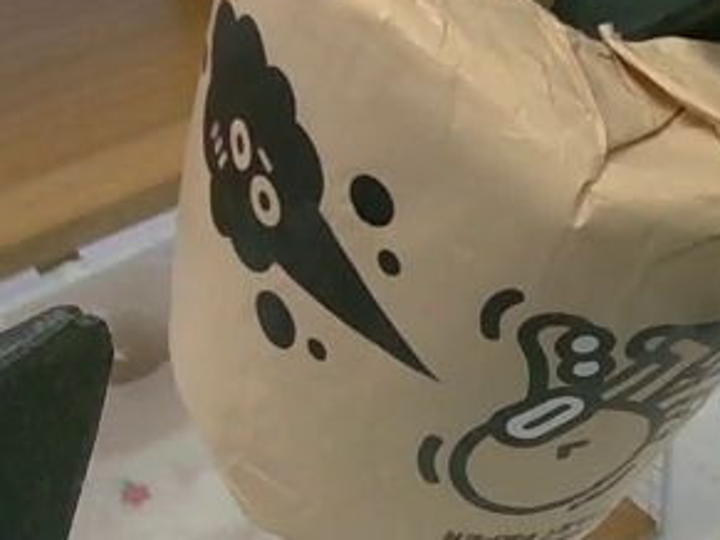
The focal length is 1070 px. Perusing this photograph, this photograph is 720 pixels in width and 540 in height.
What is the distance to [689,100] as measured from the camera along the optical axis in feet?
0.444

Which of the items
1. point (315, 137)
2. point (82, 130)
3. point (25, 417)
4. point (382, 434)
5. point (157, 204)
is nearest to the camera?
point (25, 417)

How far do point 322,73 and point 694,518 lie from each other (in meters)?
0.379

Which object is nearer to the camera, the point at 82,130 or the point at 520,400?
the point at 520,400

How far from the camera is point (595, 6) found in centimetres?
16.9

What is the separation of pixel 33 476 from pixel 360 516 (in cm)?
7.2

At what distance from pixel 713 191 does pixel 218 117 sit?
0.081 metres

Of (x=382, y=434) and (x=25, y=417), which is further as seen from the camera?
(x=382, y=434)

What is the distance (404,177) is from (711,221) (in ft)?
0.129

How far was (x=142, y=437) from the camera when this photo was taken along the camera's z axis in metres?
0.363

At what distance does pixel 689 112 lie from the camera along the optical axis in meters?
0.138

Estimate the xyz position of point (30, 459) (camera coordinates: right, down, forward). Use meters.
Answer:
(-0.038, 0.022, 0.129)

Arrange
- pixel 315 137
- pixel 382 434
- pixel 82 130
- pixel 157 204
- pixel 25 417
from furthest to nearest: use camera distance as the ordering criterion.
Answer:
pixel 82 130 > pixel 157 204 > pixel 382 434 > pixel 315 137 > pixel 25 417

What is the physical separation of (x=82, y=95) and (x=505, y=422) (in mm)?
173

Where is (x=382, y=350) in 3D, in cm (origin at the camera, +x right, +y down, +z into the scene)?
(0.4, 1.2, 15.9)

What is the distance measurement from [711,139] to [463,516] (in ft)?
0.259

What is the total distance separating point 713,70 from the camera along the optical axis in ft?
0.474

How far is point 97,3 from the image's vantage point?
13.18 inches

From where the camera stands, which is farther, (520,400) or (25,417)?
(520,400)

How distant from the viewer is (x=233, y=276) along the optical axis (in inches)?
7.10

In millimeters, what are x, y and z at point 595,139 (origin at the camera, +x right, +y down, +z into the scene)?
(29, -16, 129)

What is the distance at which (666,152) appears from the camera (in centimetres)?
13.2

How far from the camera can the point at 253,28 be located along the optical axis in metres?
0.155
